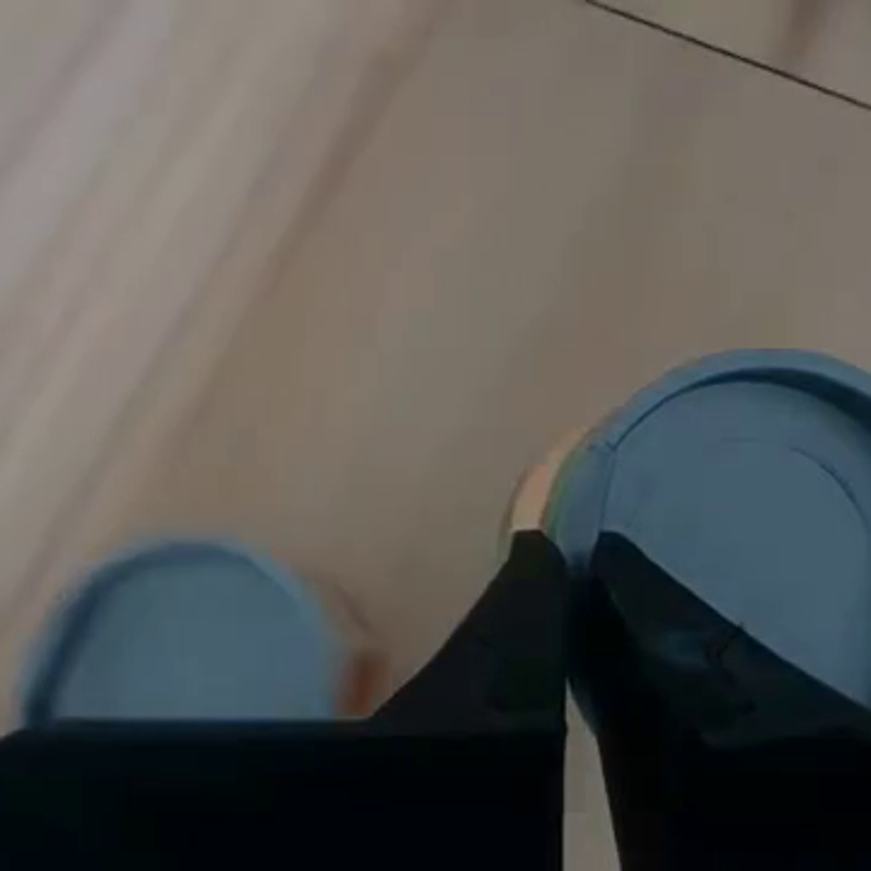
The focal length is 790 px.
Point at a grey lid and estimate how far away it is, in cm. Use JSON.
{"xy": [187, 637], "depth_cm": 15.8}
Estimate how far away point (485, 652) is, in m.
0.071
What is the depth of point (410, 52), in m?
0.309
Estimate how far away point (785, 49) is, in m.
0.307
